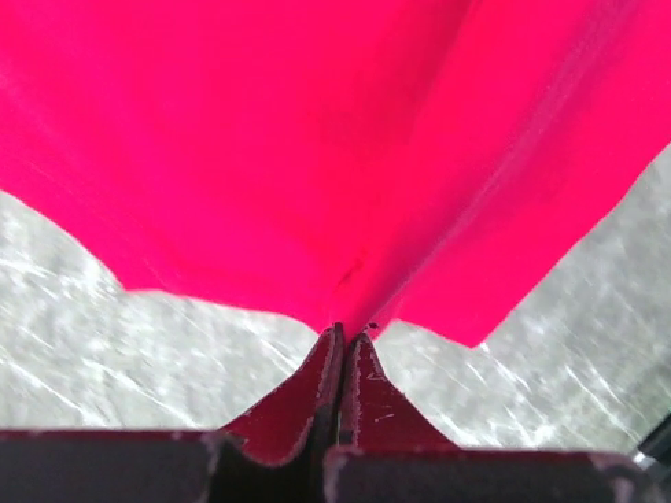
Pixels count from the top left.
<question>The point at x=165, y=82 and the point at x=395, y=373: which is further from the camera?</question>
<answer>The point at x=395, y=373</answer>
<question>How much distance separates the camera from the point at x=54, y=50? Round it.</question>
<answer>20 cm</answer>
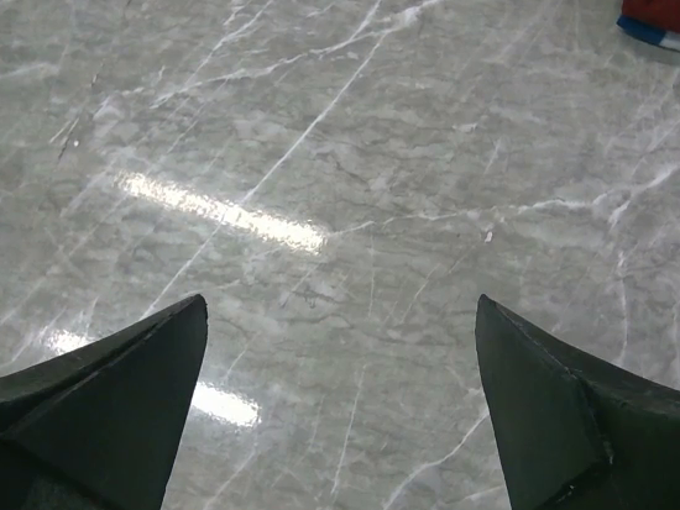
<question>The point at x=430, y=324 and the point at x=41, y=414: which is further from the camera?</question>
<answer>The point at x=430, y=324</answer>
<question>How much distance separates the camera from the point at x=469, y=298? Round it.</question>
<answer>34 cm</answer>
